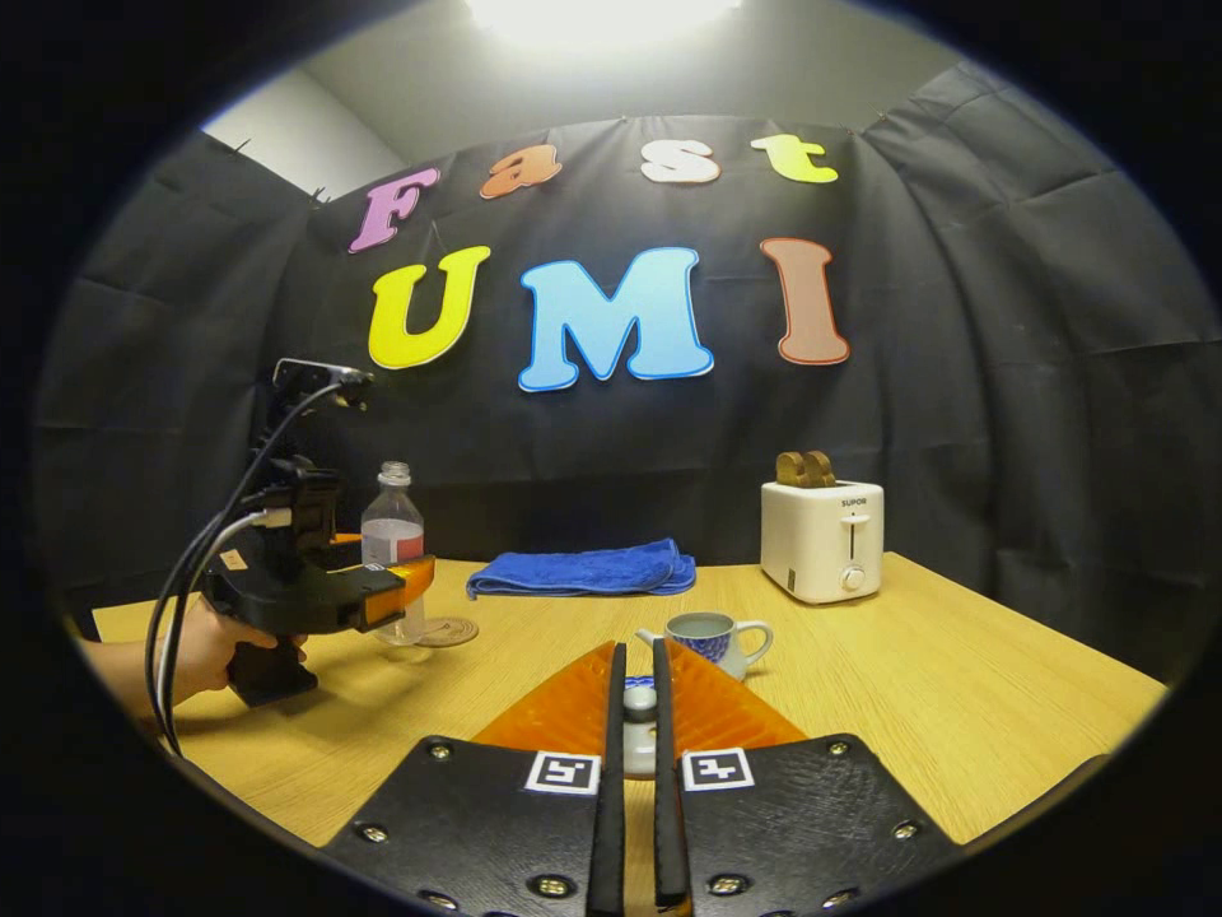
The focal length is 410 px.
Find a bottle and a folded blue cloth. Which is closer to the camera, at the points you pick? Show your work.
Bottle: at (393, 529), depth: about 29.6 cm
Folded blue cloth: at (582, 569), depth: about 60.4 cm
Comparison: 29.6 < 60.4
Closer to the camera: bottle
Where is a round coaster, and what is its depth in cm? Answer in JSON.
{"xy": [446, 632], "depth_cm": 40.6}
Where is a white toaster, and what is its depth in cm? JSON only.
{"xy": [824, 541], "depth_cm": 44.2}
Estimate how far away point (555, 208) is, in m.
0.743
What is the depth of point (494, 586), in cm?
56.6
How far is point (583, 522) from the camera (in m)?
0.719
